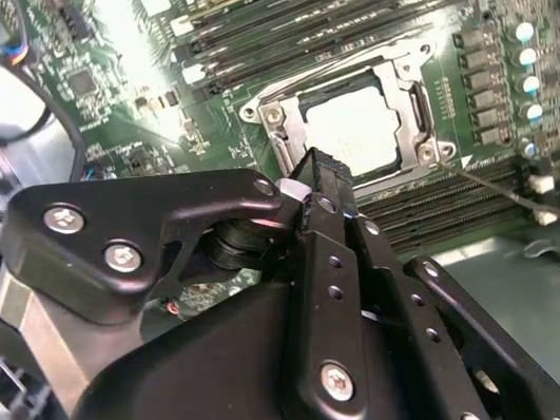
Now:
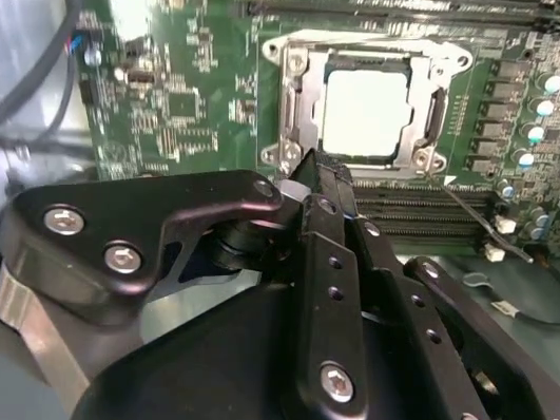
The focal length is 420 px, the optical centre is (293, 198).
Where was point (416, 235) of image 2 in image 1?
[458, 225]
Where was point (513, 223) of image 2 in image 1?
[550, 178]
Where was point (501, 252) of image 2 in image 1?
[549, 213]
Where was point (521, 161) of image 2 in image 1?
[530, 116]
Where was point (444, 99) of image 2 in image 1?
[422, 90]
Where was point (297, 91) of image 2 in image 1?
[285, 138]
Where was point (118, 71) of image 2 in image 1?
hidden
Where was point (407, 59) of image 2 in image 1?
[370, 70]
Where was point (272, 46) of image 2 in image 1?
[248, 110]
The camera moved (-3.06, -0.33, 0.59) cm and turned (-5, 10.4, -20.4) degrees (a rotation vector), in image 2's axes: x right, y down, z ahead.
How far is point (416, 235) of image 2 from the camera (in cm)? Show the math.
Match in image 1: (458, 225)
Lens distortion: small
Corrected for the turn = (458, 225) rotated by (5, -10.4, 20.4) degrees = (364, 228)
Parallax in x = 364 − 416 = -52 px
Pixels from centre = 364 − 293 = 71 px
Depth = (focal length × move right − pixels from centre × move ahead) / parallax = (420 × (-3.06) − 71 × 0.59) / (-52) = (-1285.2 − 41.89) / (-52) = -1327.09 / (-52) = 25.5 cm
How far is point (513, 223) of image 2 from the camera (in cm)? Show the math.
Match in image 1: (550, 178)
Lens distortion: small
Corrected for the turn = (550, 178) rotated by (5, -10.4, 20.4) degrees = (454, 216)
Parallax in x = 454 − 513 = -59 px
Pixels from centre = 454 − 293 = 161 px
Depth = (focal length × move right − pixels from centre × move ahead) / parallax = (420 × (-3.06) − 161 × 0.59) / (-59) = (-1285.2 − 94.99) / (-59) = -1380.19 / (-59) = 23.4 cm
